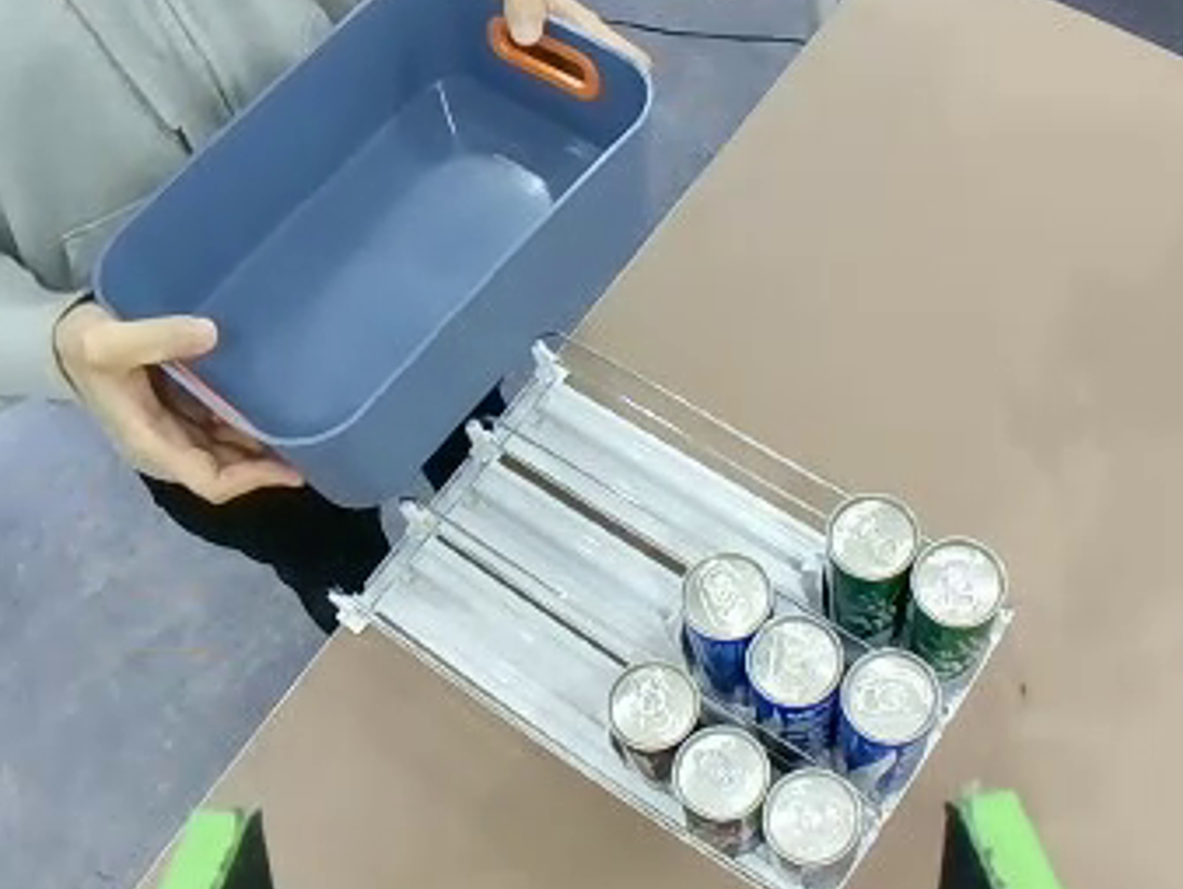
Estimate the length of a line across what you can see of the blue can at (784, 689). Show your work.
Real size ≈ 4.6 cm
Opposite edges: (750, 689), (838, 689)
Apparent size = 838 − 750 = 88 px
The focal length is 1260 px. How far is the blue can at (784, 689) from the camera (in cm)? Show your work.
Depth = focal length × real size ÷ apparent size = 1260 × 4.6 ÷ 88 = 65.9 cm
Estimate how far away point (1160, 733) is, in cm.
73.8
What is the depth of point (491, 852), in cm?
76.7
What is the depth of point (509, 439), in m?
0.895
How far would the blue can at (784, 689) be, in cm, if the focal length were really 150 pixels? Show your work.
Depth = focal length × real size ÷ apparent size = 150 × 4.6 ÷ 88 = 7.8 cm
